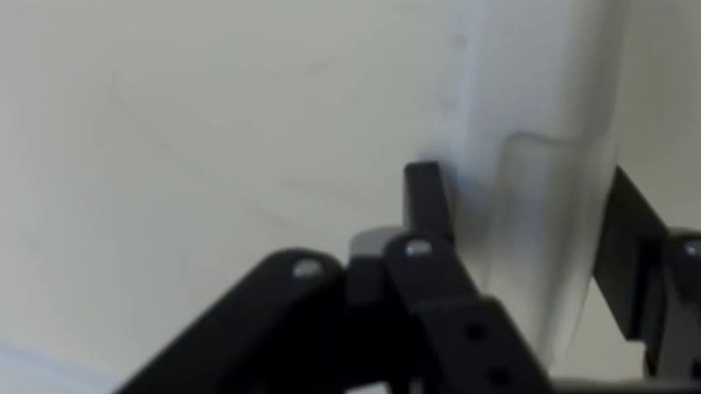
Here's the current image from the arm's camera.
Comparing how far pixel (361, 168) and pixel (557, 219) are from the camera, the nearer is pixel (557, 219).
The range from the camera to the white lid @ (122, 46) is 8.0 inches.
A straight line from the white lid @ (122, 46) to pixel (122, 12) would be 0.4 inches long.
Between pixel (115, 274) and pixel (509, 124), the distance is 5.3 inches.
